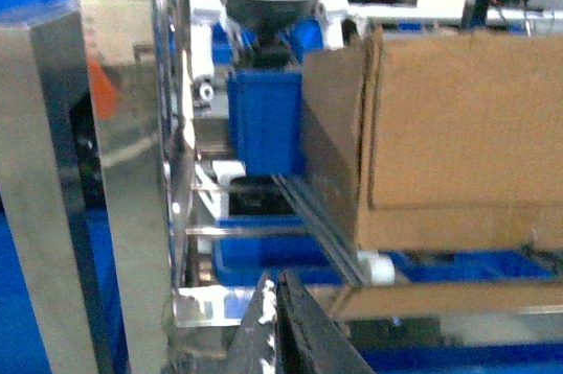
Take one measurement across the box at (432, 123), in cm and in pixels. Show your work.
Actual size: about 19.1 cm
Edges: (432, 38), (432, 250)
Size in pixels = 250 - 38 = 212 px
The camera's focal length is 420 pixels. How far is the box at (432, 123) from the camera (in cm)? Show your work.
Depth = focal length * actual size / size in pixels = 420 * 19.1 / 212 = 37.8 cm
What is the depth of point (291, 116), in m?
0.693
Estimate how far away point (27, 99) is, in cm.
22.6
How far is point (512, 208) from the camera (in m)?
0.381
